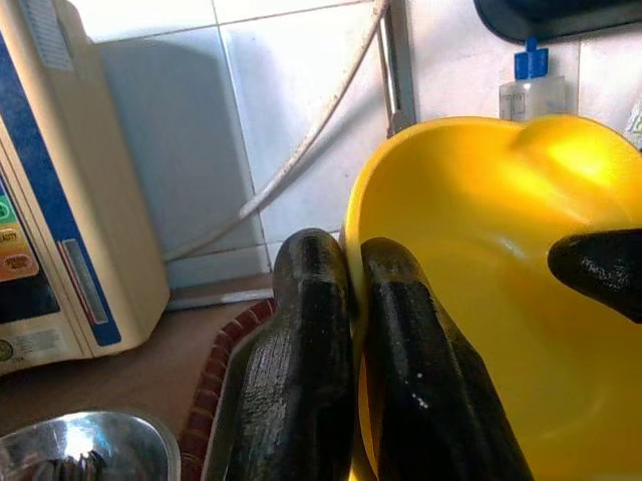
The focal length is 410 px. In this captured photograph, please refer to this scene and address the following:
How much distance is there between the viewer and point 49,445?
0.23m

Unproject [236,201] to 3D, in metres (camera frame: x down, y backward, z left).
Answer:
(-0.042, -0.454, 0.098)

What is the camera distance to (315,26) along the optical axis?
418 millimetres

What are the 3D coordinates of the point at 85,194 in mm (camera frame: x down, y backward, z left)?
(-32, -284, 168)

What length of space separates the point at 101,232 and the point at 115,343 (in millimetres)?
88

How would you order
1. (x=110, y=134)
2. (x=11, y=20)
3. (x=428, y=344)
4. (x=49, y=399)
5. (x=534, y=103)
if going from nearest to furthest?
1. (x=428, y=344)
2. (x=11, y=20)
3. (x=49, y=399)
4. (x=110, y=134)
5. (x=534, y=103)

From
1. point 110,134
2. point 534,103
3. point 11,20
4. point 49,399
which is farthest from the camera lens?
point 534,103

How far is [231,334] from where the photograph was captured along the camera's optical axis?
0.37 meters

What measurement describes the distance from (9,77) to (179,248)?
0.771 feet

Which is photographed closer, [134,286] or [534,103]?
[134,286]

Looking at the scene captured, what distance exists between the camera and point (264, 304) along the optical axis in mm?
406

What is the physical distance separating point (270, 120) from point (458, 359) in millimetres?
408

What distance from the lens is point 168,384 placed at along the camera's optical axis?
11.98 inches

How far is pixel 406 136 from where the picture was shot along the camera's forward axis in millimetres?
133

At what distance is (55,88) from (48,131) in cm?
3.1

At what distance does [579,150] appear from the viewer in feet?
0.51

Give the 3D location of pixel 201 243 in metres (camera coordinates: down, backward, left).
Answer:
(0.004, -0.458, 0.138)

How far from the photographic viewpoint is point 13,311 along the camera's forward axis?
0.962ft

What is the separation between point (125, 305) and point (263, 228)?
186mm

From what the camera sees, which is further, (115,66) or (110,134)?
(115,66)

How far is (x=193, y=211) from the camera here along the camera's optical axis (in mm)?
451

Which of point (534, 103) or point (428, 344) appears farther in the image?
point (534, 103)

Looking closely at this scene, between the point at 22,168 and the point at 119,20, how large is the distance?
8.50 inches
